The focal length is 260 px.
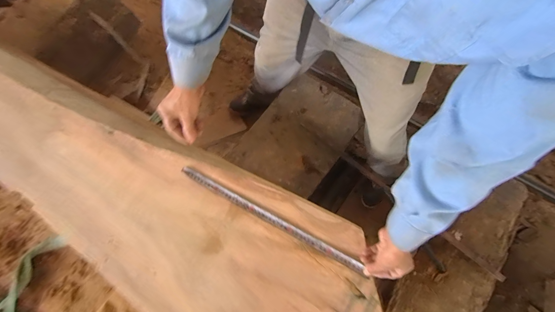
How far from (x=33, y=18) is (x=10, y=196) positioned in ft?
2.452

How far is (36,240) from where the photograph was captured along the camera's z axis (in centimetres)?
103.3

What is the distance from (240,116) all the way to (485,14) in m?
1.047

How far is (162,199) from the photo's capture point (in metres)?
0.620

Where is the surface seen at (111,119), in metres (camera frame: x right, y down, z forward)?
(-0.443, -0.097, 0.691)

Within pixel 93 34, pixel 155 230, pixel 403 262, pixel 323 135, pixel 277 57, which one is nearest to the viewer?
pixel 403 262

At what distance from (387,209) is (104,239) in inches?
37.29

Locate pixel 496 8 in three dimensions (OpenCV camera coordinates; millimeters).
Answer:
(182, -122, 215)

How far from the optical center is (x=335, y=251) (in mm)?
571

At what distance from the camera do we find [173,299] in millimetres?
541

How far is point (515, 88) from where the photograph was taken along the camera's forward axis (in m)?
0.243

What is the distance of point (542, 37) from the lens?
20.2 cm

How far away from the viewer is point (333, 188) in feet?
3.513

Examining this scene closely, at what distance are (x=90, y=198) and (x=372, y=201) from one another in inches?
37.60

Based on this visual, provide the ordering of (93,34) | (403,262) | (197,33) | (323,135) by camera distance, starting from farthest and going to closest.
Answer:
(93,34) > (323,135) > (403,262) > (197,33)

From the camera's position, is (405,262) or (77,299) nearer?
(405,262)

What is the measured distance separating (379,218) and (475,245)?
1.035ft

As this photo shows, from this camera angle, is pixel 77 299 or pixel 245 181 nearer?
pixel 245 181

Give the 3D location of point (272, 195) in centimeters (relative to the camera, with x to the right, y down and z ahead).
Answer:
(-1.2, 9.3, 61.2)

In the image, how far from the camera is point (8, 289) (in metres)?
0.980

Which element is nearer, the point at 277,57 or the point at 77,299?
the point at 277,57

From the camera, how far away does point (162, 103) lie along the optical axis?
49.6cm

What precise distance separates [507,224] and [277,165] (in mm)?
737
